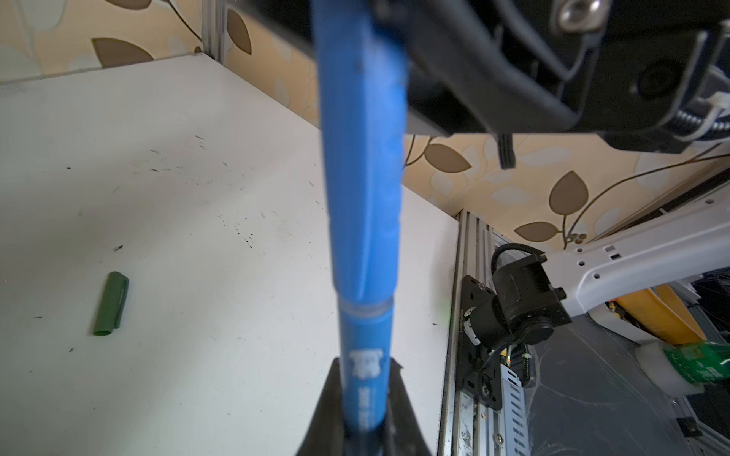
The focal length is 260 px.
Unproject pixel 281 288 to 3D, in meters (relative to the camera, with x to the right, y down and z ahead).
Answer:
(-0.108, 0.074, 0.330)

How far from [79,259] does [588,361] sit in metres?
0.791

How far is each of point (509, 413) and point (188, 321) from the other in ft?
1.390

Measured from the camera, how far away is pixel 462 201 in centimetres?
65.0

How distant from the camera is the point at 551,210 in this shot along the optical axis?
586 millimetres

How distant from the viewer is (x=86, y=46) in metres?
0.422

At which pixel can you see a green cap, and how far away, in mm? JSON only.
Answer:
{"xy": [111, 304], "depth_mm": 242}

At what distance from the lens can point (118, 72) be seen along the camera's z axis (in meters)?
0.441

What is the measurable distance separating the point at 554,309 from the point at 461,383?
0.486ft

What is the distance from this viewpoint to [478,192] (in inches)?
24.58

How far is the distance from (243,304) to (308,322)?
7.9cm

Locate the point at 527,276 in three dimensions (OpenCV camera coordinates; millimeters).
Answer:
(212, 59, 331)

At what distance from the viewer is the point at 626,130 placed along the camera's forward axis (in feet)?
0.212

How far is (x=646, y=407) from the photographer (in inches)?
18.92

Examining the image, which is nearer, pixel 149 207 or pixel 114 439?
pixel 114 439

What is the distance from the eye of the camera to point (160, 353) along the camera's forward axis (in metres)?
0.244

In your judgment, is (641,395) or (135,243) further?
(641,395)

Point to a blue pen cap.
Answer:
[361, 158]

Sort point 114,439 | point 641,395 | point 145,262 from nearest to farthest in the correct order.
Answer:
point 114,439 < point 145,262 < point 641,395
